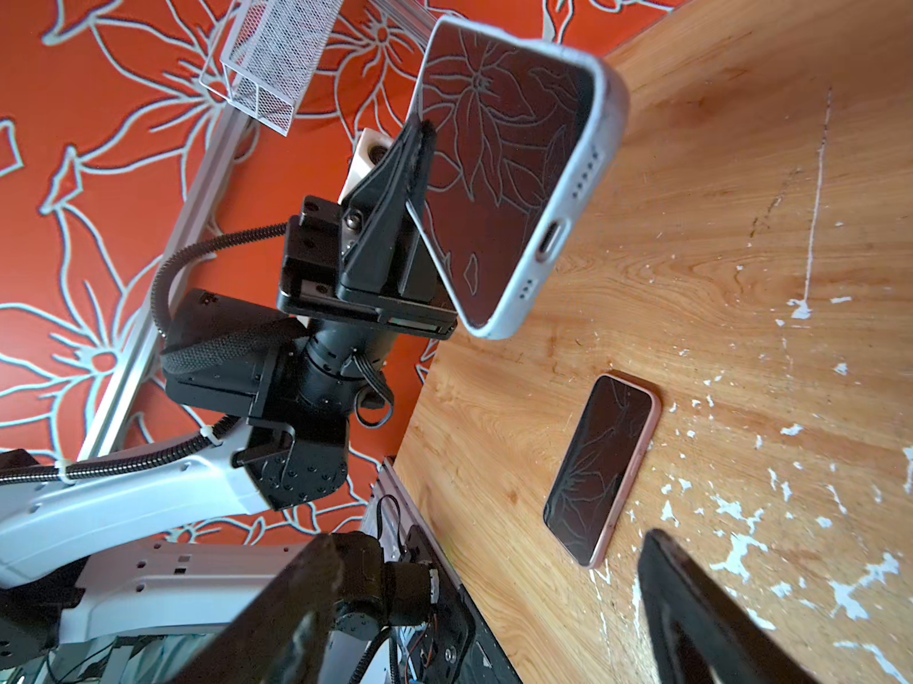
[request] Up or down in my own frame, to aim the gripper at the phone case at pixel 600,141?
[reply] Up.
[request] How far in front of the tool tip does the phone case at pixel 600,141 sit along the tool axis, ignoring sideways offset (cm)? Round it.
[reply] 3 cm.
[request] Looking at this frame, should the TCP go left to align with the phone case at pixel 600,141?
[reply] No.
